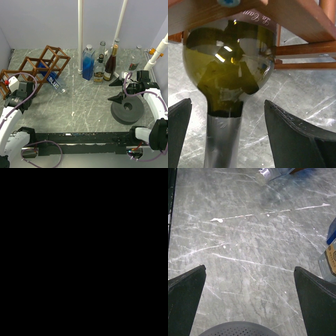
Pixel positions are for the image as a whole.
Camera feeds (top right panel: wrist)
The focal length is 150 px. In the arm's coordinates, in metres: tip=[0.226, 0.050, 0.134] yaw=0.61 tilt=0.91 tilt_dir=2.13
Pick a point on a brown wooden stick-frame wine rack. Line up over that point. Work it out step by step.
Brown wooden stick-frame wine rack: pixel (309, 21)
Where the gripper would land: (227, 102)
Offset right in the picture ≈ 0.043 m
Offset up in the picture ≈ 0.051 m
Picture right, in the arm's axes = (cos(yaw), sin(yaw)) = (cos(0.61), sin(0.61)) = (0.820, 0.573)
Picture up, in the arm's axes = (-sin(yaw), cos(yaw)) = (-0.573, 0.820)
Move = offset right × picture right + offset up × picture up = 0.043 × (0.820, 0.573) + 0.051 × (-0.573, 0.820) = (0.006, 0.066) m
New position = tip + move = (0.226, 0.050) + (0.006, 0.066) = (0.232, 0.116) m
Distance to move = √(0.006² + 0.066²) = 0.066 m
Lined up before the move (within 0.02 m)? 0.066 ≥ 0.02, so no
